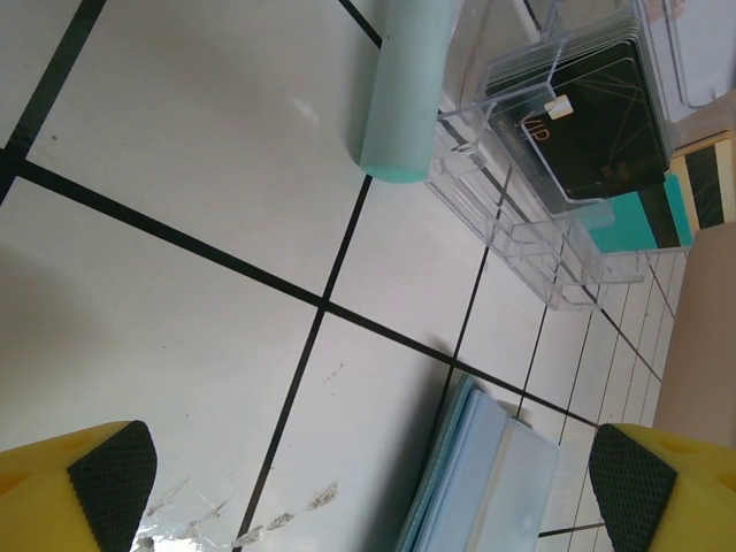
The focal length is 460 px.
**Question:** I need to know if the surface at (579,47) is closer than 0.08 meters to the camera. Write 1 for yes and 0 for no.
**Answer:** 0

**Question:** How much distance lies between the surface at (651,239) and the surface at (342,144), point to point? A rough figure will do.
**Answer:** Roughly 0.22 meters.

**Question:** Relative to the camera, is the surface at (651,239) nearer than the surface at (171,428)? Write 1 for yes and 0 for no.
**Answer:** 0

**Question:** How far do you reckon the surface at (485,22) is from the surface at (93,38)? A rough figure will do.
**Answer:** Looks like 0.18 meters.

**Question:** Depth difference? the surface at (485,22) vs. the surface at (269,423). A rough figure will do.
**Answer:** It's 0.07 meters deeper.

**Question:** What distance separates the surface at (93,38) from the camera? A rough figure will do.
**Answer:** Depth: 0.11 meters.

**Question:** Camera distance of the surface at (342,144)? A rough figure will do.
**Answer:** 0.17 meters, roughly.

